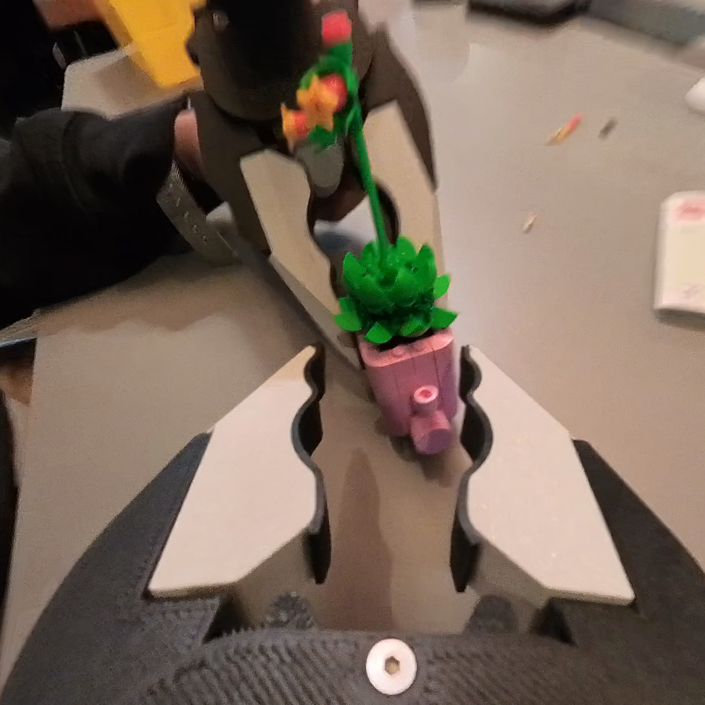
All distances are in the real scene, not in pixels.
Question: If I drew a straight line from the point at (524,510) to the point at (648,190), how long would it be?
Answer: 29.8 cm.

Question: Determine whether the point at (302,278) is positioned at a distance of less than 50 cm from the camera. Return a boolean.
Answer: True

Question: Between the point at (646,231) and the point at (372,286), what's the distance?
Answer: 21.1 cm.

Question: The point at (372,286) is how far from the camera?
Answer: 14.4 cm.

Question: The point at (131,348): more than 20 cm from the lens or not? Return a boolean.
Answer: True

Question: Checking: how far is the point at (549,355) from my camera right now?
Answer: 20.2 cm.

Question: Out of the point at (524,510) and the point at (648,190), which is closer in?
Answer: The point at (524,510).

